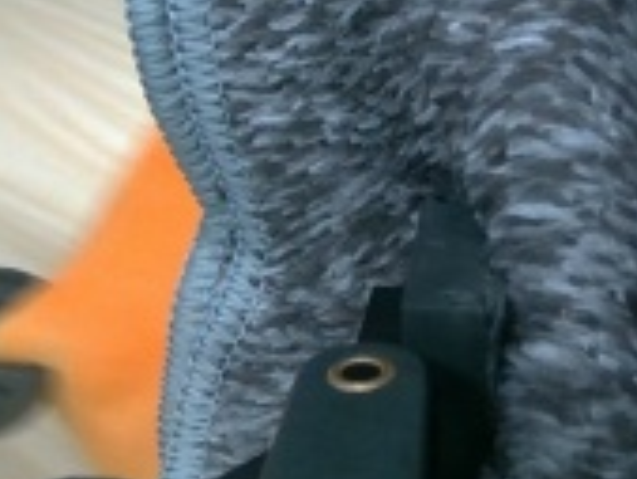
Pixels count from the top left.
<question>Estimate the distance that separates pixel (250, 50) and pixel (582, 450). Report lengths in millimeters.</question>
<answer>approx. 62 mm</answer>
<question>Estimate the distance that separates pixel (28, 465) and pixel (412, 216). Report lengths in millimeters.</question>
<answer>approx. 209 mm</answer>
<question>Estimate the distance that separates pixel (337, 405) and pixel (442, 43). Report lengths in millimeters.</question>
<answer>approx. 43 mm</answer>
